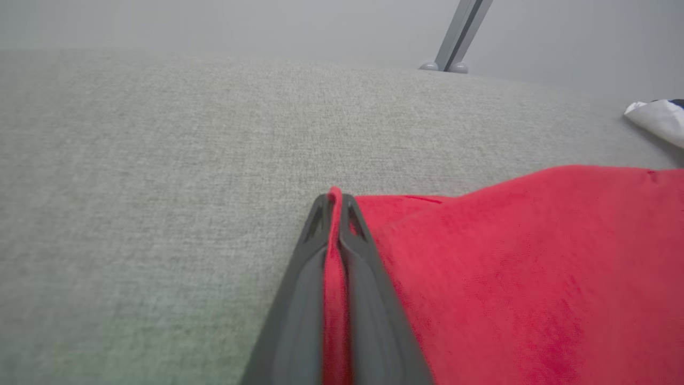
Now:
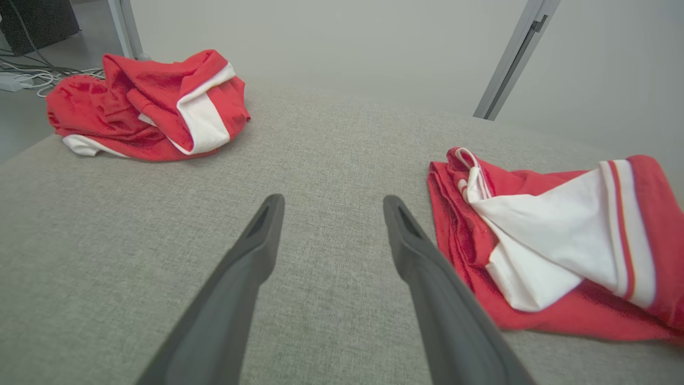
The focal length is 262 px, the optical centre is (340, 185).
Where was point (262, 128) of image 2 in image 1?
out of view
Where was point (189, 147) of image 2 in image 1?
out of view
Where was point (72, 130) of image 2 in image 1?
out of view
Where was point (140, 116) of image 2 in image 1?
out of view
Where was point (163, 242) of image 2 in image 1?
out of view
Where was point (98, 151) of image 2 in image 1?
out of view
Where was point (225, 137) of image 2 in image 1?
out of view
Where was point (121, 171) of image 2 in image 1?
out of view
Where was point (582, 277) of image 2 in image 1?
out of view
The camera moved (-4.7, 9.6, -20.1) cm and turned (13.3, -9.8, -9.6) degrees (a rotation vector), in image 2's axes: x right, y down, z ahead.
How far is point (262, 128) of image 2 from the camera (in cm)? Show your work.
Same point in image 1: out of view, so can't triangulate
Depth by eye: about 28.3 cm
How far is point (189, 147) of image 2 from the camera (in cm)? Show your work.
Same point in image 1: out of view, so can't triangulate
Depth by eye: about 21.6 cm
